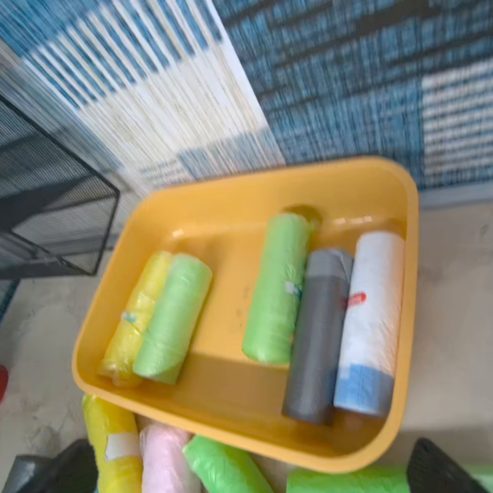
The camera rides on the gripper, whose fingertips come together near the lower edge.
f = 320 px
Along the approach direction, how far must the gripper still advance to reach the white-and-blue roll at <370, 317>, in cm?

Looks like 16.2 centimetres.

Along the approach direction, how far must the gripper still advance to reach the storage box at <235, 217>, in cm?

Looks like 34.4 centimetres.

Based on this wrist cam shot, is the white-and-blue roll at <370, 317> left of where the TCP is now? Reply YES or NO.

NO

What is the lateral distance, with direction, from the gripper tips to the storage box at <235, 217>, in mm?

24 millimetres to the left to line up with the storage box at <235, 217>.

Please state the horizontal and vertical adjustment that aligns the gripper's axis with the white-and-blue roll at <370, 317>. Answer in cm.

The sideways and vertical offset from the gripper's axis to the white-and-blue roll at <370, 317> is 9.6 centimetres to the right and 5.2 centimetres down.

